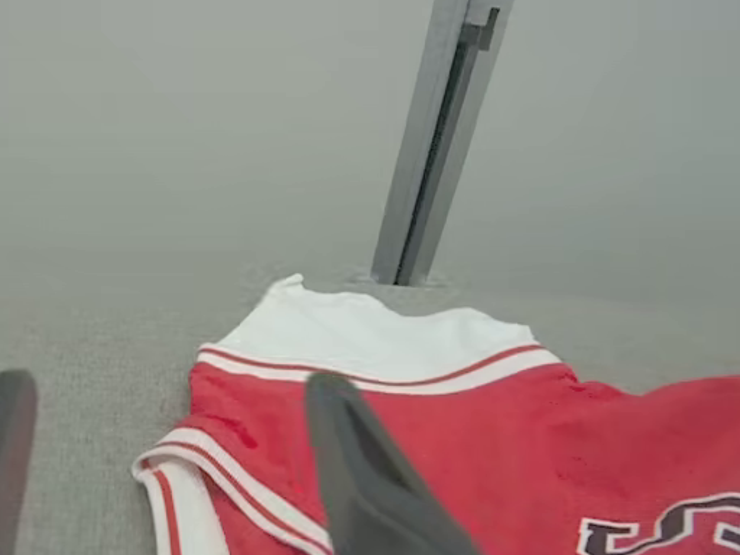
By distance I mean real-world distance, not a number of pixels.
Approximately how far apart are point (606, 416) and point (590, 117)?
51.2 cm

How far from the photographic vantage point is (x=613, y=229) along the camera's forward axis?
32.47 inches

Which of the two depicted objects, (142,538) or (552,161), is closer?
(142,538)

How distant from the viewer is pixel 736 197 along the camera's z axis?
0.837 m

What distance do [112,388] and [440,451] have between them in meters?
0.138

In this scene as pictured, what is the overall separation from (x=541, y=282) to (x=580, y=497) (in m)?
0.564

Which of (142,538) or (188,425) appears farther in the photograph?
(188,425)

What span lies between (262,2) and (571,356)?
0.417 meters

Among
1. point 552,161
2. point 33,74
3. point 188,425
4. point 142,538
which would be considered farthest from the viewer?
point 552,161

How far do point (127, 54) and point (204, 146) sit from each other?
4.30 inches

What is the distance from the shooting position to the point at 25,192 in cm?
64.9

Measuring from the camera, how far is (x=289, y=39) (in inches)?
25.82

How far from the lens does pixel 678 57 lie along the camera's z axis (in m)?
0.755

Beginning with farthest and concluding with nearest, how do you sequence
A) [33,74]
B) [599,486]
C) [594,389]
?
1. [33,74]
2. [594,389]
3. [599,486]

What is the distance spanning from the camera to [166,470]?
0.771ft

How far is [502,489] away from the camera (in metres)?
0.277

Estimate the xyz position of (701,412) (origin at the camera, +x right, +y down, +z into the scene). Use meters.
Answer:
(0.126, 0.054, 0.308)

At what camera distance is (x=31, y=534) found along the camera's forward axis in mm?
205

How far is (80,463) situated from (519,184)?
0.613 m

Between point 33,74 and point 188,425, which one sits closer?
point 188,425

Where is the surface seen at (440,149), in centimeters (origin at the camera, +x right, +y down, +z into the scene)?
(6.5, -12.5, 75.2)

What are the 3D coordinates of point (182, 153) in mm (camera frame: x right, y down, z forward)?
(-177, -120, 673)

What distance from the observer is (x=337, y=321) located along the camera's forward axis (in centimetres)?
36.6
